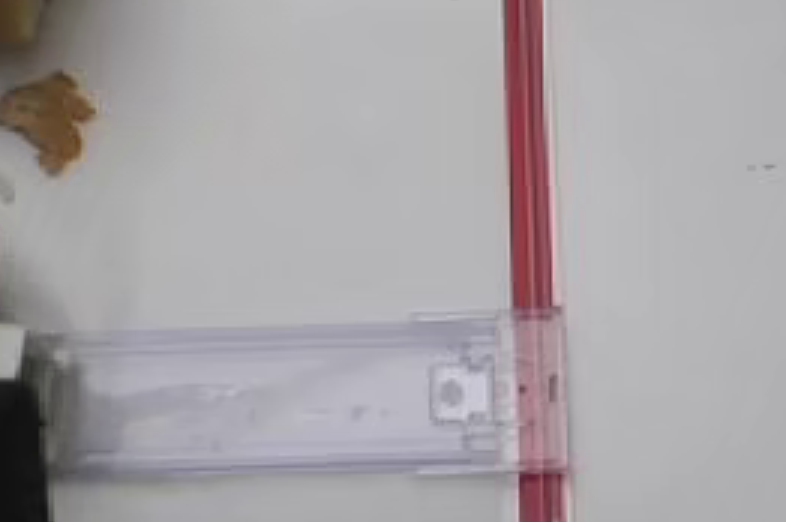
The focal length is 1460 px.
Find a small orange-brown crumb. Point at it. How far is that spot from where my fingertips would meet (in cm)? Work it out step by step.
Where the fingertips would meet: pixel (501, 497), depth ≈ 11.9 cm
Small orange-brown crumb: pixel (46, 109), depth ≈ 37.9 cm
Ahead = object depth - fingertip depth = 37.9 - 11.9 = 26.0 cm
Right of the fingertips ≈ -11.8 cm
Down from the fingertips ≈ -2.9 cm
Distance = sqrt(ahead^2 + right^2 + down^2) = sqrt(26.0^2 + (-11.8)^2 + (-2.9)^2) = 28.7 cm
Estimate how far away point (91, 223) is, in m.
0.367
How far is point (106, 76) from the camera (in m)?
0.384
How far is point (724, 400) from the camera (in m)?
0.345
